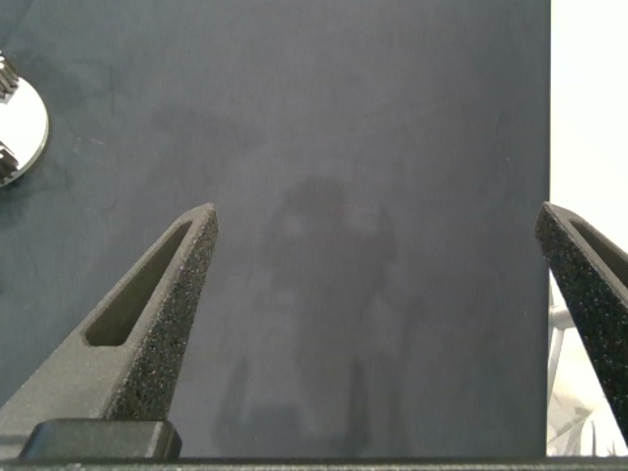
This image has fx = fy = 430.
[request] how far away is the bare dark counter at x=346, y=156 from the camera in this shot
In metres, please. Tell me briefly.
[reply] Close to 0.462 m.
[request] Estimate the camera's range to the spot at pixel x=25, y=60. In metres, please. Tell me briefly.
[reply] Roughly 0.447 m.
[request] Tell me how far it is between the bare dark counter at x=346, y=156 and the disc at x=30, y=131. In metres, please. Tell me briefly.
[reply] 0.303 m
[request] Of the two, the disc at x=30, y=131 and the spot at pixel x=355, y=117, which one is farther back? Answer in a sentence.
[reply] The spot at pixel x=355, y=117, it's more distant.
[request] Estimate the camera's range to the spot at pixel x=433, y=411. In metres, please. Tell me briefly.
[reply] 0.392 m or so.
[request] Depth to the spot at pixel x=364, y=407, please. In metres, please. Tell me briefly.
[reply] About 0.385 m.
